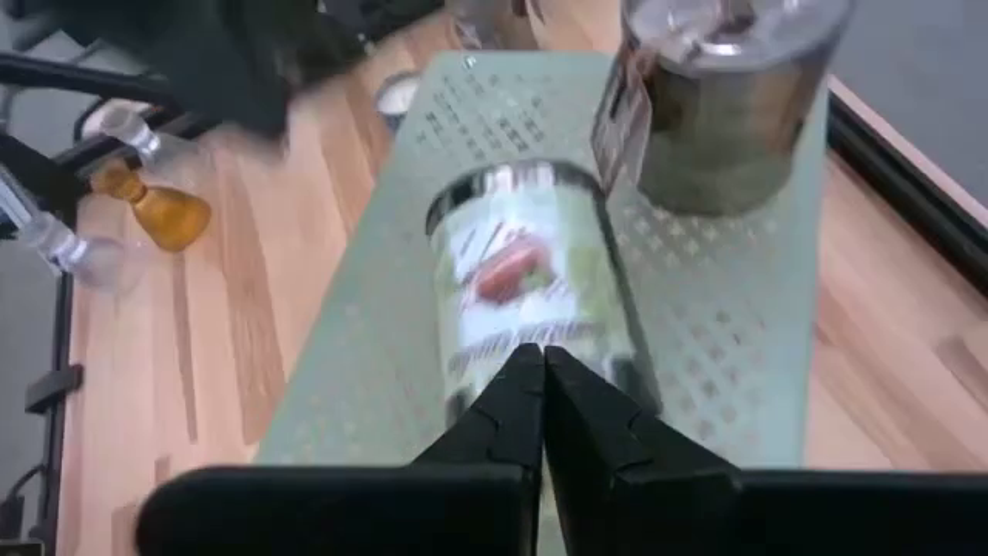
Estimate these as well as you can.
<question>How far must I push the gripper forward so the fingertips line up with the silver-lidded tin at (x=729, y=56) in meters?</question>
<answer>approximately 0.076 m</answer>
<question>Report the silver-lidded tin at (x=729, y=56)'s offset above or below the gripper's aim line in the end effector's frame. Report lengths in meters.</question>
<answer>up 0.067 m</answer>
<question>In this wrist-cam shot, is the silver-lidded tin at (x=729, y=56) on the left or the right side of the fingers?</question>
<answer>right</answer>
